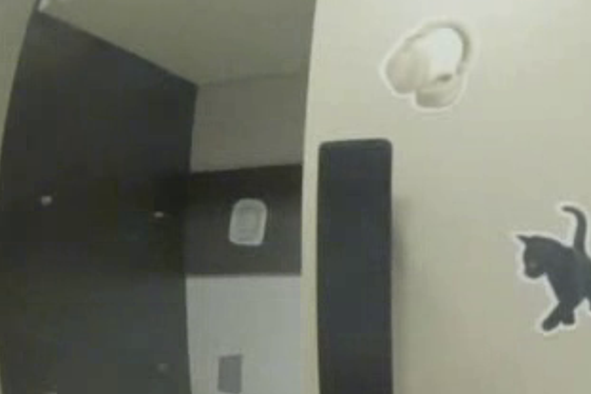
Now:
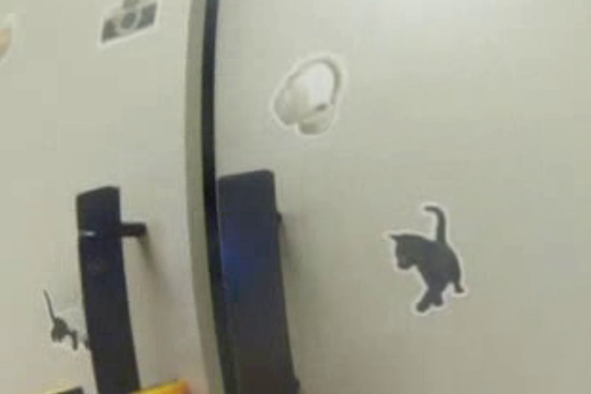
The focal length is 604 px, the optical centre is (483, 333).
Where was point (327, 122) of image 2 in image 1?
[451, 95]
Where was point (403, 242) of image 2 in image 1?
[534, 246]
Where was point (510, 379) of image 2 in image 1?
out of view
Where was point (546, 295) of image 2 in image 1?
out of view
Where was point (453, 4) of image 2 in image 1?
out of view
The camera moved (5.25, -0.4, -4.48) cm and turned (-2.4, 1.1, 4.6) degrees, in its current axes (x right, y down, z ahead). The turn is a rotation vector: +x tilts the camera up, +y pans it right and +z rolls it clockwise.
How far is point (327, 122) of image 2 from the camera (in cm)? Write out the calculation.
Match in image 1: (451, 95)
Lens distortion: too large to triangulate
Depth ≈ 29.0 cm
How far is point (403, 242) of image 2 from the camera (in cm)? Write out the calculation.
Match in image 1: (534, 246)
Lens distortion: too large to triangulate
Depth ≈ 29.8 cm
